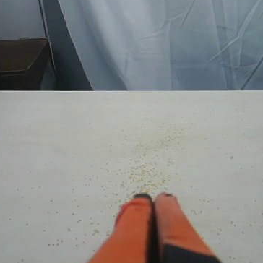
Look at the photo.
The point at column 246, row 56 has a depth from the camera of 828 mm.
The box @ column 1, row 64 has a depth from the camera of 1141 mm.
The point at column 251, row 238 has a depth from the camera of 365 mm.
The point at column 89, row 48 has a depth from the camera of 917 mm.
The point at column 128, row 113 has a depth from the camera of 653 mm.
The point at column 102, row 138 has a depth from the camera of 575 mm.
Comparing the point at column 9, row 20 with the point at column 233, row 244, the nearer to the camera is the point at column 233, row 244.
